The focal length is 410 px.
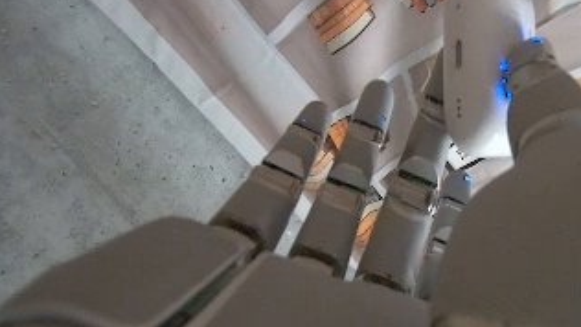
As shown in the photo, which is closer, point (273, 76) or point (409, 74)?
point (409, 74)

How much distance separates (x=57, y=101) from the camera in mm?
711

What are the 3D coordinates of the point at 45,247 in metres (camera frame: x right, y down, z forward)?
(-0.294, 0.102, 0.634)

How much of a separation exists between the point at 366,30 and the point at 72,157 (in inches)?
17.74

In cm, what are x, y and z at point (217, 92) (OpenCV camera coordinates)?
(-11.2, -11.1, 78.4)

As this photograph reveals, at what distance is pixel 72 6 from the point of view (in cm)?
77.0

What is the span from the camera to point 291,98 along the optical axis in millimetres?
737

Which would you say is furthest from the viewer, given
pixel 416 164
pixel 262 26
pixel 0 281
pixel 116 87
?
pixel 116 87

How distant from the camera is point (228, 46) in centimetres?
71.0

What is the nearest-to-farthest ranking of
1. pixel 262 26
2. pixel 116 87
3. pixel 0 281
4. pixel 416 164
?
pixel 416 164, pixel 0 281, pixel 262 26, pixel 116 87

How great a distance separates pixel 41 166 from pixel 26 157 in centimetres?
1.8

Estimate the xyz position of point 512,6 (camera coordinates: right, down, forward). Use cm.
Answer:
(7.0, -4.7, 11.9)

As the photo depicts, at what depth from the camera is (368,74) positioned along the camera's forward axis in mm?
667

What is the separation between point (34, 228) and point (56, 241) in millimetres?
28

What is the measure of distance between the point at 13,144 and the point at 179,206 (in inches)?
9.35

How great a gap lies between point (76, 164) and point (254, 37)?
0.989 feet

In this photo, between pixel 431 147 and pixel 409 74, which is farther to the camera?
pixel 409 74

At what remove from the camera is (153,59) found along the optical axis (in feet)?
2.55

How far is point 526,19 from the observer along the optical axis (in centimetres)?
12.2

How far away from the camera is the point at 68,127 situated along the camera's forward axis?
2.327 ft

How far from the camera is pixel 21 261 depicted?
609 mm

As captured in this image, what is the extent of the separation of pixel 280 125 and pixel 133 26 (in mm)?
257

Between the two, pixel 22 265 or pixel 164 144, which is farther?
pixel 164 144
